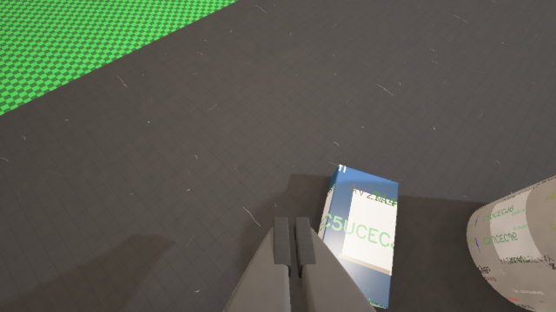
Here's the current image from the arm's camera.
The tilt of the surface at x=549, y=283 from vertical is 3 deg.
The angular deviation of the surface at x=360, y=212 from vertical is 90 deg.
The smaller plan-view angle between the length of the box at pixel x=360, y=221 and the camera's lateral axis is 72 deg.
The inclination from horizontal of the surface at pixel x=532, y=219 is 88 deg.
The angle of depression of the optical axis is 62 deg.
